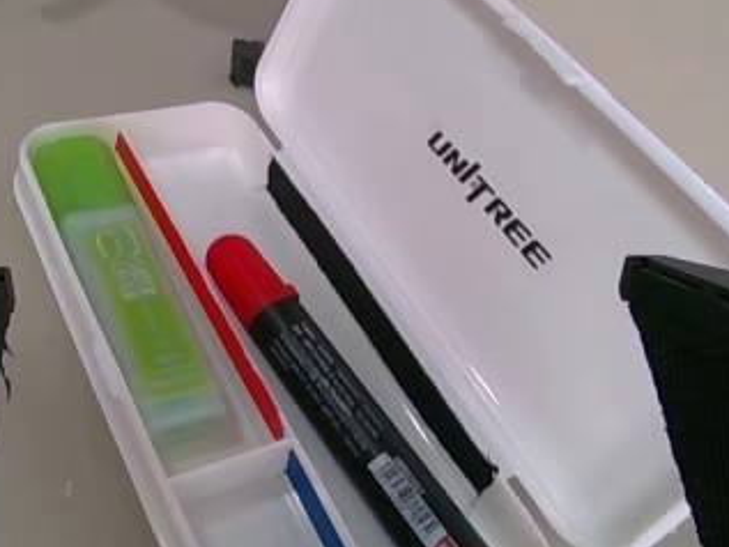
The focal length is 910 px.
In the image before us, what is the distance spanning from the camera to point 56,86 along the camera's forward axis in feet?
1.14

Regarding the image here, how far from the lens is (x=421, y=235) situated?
0.945 feet

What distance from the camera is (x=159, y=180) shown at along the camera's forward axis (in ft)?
1.04

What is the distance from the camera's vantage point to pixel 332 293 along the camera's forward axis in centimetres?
30.2

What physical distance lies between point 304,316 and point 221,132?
0.10 metres

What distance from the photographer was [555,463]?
261 mm

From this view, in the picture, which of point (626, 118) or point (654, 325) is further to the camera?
point (626, 118)

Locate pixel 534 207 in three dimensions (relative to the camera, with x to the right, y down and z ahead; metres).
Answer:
(0.046, -0.018, 0.254)

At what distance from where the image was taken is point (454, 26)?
268mm

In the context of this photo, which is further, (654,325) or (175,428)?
(175,428)

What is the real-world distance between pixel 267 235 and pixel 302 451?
92mm

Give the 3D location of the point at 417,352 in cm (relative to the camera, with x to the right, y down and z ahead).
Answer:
(1.6, 2.4, 28.5)

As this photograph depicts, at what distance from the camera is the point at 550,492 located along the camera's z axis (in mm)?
261

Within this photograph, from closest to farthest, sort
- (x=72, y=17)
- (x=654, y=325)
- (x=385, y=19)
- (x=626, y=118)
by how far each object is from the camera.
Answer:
1. (x=654, y=325)
2. (x=626, y=118)
3. (x=385, y=19)
4. (x=72, y=17)

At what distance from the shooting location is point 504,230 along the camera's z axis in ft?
0.86

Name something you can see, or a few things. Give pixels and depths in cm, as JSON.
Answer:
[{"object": "pencil case", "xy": [484, 210], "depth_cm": 26.8}, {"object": "red marker", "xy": [346, 412], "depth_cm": 25.9}, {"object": "thin red pen", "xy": [201, 281], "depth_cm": 27.4}, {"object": "green highlighter", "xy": [129, 276], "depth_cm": 26.8}]

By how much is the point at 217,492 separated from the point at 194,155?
13.9 centimetres

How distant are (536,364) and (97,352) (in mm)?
121
